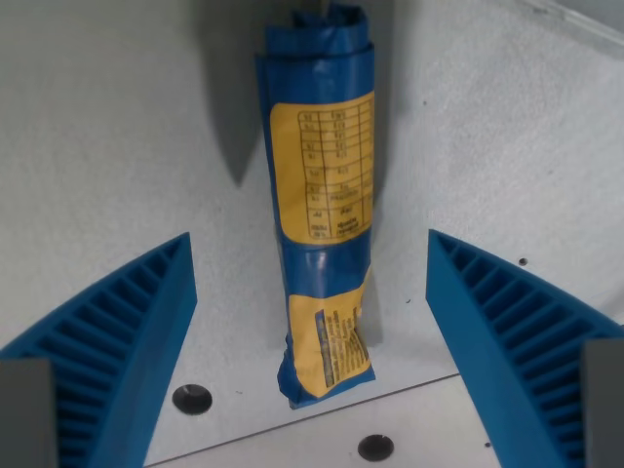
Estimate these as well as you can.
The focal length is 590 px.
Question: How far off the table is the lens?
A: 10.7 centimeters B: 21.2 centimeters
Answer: B

